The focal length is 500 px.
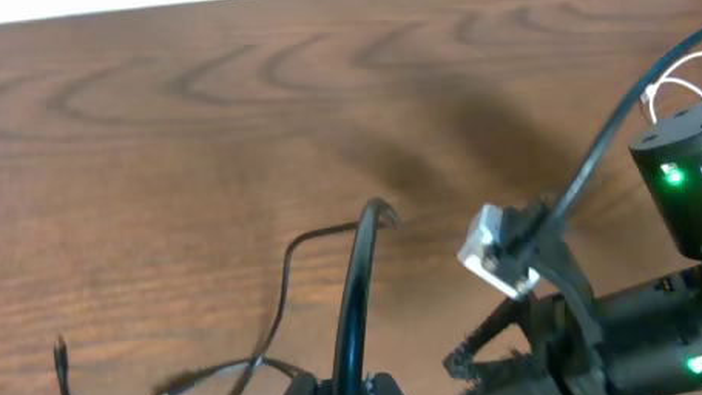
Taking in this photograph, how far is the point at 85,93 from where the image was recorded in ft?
1.59

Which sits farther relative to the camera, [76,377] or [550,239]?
[76,377]

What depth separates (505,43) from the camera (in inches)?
24.52

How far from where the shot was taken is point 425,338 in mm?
466

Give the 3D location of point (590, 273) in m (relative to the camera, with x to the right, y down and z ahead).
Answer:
(0.254, 0.081, 0.529)

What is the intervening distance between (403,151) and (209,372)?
11.38 inches

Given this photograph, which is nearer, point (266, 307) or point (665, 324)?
point (665, 324)

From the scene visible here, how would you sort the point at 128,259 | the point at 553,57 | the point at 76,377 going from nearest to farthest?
the point at 76,377 < the point at 128,259 < the point at 553,57

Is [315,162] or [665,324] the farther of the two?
[315,162]

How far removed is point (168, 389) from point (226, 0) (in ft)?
1.33

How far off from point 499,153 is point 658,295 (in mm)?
329

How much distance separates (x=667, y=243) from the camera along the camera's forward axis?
56.5 cm

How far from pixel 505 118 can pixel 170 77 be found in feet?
1.20

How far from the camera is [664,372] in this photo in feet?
0.76

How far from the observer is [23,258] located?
418mm

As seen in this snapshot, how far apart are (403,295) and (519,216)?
23.0 centimetres

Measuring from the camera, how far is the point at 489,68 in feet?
1.98

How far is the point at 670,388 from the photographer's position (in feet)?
0.77

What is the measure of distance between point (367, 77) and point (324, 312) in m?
0.26

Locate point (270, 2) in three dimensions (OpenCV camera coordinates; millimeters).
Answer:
(-90, -217, 569)

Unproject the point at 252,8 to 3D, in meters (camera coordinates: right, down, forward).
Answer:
(-0.109, -0.207, 0.561)

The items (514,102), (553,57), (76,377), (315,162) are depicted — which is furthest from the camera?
(553,57)

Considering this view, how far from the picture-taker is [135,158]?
1.543 ft
